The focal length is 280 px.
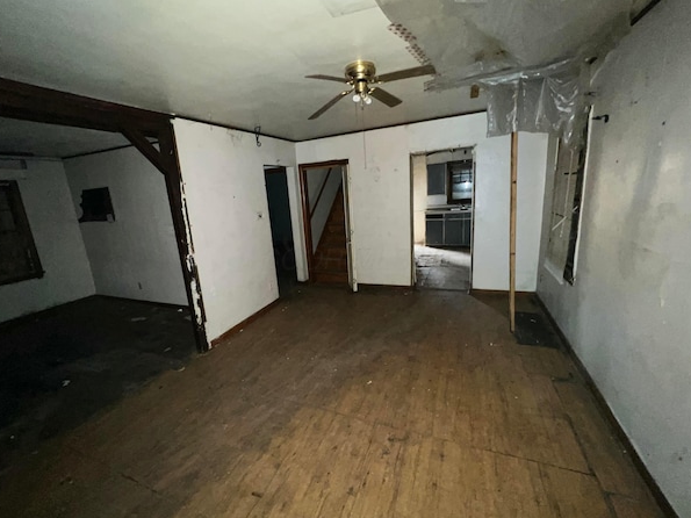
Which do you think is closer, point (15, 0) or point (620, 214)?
point (15, 0)

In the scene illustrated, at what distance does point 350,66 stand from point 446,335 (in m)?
2.62

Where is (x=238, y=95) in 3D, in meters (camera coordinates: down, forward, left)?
(-1.37, 2.29, 0.90)

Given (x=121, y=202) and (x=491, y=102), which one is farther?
(x=121, y=202)

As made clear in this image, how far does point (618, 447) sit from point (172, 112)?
4141 millimetres

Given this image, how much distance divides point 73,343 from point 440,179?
7.53 metres

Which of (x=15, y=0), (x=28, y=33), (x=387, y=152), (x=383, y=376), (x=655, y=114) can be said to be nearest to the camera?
(x=15, y=0)

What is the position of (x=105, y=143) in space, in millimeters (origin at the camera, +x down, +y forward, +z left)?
(-1568, 3641, 3264)

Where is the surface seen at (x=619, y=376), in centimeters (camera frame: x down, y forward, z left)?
(72, 177, -167)

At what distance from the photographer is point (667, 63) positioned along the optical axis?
1418 millimetres

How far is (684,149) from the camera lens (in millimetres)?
1309

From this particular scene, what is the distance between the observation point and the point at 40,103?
179cm

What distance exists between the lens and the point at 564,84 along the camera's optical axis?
2164 millimetres

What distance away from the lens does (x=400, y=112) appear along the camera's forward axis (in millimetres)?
3279

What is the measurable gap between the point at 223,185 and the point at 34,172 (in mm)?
3652

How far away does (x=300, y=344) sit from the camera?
3011 millimetres

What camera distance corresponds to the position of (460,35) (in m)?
1.48

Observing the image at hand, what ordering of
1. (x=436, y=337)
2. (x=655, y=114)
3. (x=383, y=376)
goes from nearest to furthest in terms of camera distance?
(x=655, y=114)
(x=383, y=376)
(x=436, y=337)

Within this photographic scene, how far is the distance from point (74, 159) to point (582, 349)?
6961mm

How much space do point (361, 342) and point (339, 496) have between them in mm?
1571

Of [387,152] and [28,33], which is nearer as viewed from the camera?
[28,33]

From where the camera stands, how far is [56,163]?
4371 mm

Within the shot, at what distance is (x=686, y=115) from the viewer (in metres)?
1.29
